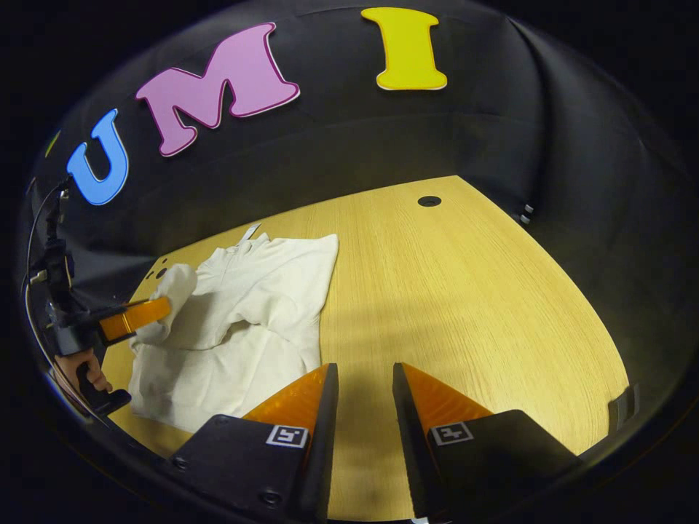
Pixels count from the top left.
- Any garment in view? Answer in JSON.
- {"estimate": true}
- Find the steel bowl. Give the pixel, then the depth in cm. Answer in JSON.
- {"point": null, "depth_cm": null}
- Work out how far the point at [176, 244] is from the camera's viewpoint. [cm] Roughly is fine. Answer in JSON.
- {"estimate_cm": 67}
